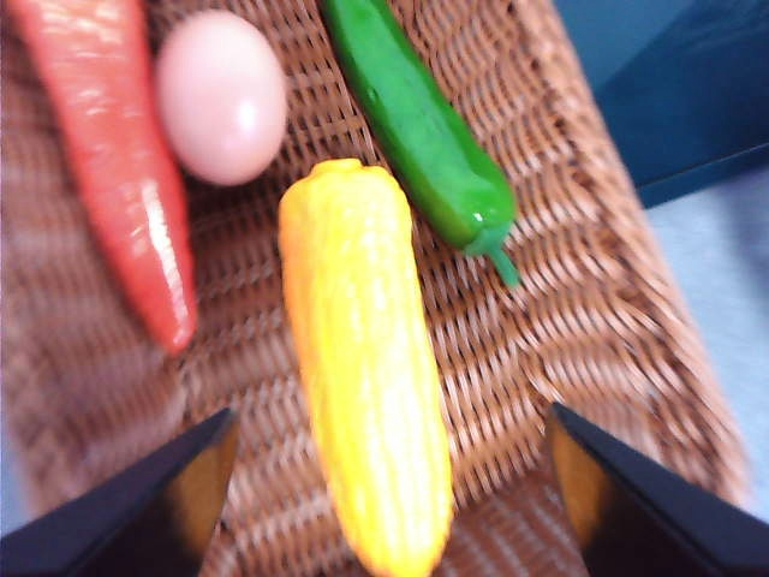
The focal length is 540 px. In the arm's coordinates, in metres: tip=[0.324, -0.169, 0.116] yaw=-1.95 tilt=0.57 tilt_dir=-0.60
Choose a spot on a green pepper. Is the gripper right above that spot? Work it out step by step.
Green pepper: at (449, 177)
Spot straight below the gripper: (378, 415)
Gap right in the picture ≈ 0.026 m
Gap up in the picture ≈ 0.081 m
Picture right, in the arm's axes = (cos(yaw), sin(yaw)) = (cos(-1.95), sin(-1.95)) = (-0.370, -0.929)
Picture up, in the arm's axes = (-sin(yaw), cos(yaw)) = (0.929, -0.370)
Move = gap right × picture right + gap up × picture up = 0.026 × (-0.370, -0.929) + 0.081 × (0.929, -0.370) = (0.066, -0.054) m
Goal = tip + move = (0.324, -0.169) + (0.066, -0.054) = (0.390, -0.223) m
Distance to move = √(0.066² + (-0.054)²) = 0.085 m
Lined up (within 0.02 m)? 0.085 ≥ 0.02, so no
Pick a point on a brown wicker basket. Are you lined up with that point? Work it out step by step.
Brown wicker basket: at (594, 335)
Spot straight below the gripper: (378, 415)
Gap right in the picture ≈ 0.079 m
Gap up in the picture ≈ 0.027 m
Picture right, in the arm's axes = (cos(yaw), sin(yaw)) = (cos(-1.95), sin(-1.95)) = (-0.370, -0.929)
Picture up, in the arm's axes = (-sin(yaw), cos(yaw)) = (0.929, -0.370)
Move = gap right × picture right + gap up × picture up = 0.079 × (-0.370, -0.929) + 0.027 × (0.929, -0.370) = (-0.004, -0.083) m
Goal = tip + move = (0.324, -0.169) + (-0.004, -0.083) = (0.320, -0.252) m
Distance to move = √((-0.004)² + (-0.083)²) = 0.083 m
Lined up (within 0.02 m)? 0.083 ≥ 0.02, so no
